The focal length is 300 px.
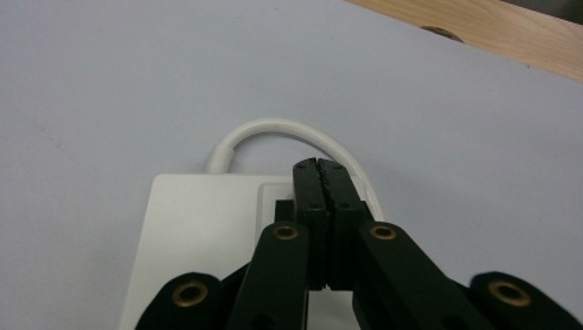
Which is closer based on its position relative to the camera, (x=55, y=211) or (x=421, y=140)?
(x=55, y=211)

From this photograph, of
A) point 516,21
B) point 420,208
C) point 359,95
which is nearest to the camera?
point 420,208

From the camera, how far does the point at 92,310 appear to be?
118 millimetres

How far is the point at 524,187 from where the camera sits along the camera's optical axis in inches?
5.94

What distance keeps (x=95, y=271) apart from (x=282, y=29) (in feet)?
0.56

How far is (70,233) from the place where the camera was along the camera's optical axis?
0.13 meters

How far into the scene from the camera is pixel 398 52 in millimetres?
191

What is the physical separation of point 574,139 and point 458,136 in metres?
0.07

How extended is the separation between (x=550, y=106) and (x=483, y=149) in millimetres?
59

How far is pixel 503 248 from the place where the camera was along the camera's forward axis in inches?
5.36

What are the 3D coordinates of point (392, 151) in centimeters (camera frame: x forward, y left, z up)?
(15.7, -5.3, 0.7)

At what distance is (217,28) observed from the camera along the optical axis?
19.4 cm

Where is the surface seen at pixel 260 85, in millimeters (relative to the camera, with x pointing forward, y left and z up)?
(174, 18, 46)

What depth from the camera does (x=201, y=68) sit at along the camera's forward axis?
17.8 cm

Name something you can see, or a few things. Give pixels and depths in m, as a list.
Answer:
- strip (200, 220): 0.111 m

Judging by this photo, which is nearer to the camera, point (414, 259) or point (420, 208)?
point (414, 259)

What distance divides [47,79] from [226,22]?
0.11 m

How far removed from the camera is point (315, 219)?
0.248 ft
